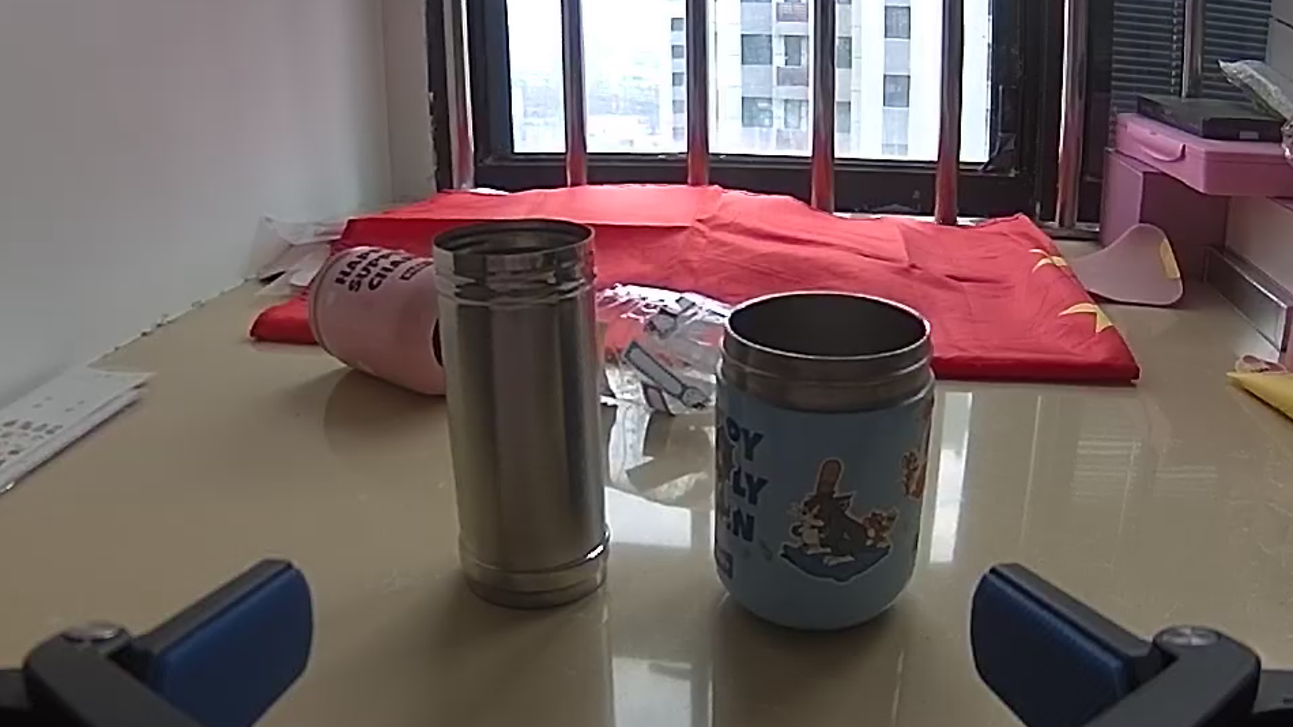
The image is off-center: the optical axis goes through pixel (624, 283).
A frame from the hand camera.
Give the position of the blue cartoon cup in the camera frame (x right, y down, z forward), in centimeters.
(6.2, 1.7, 34.2)
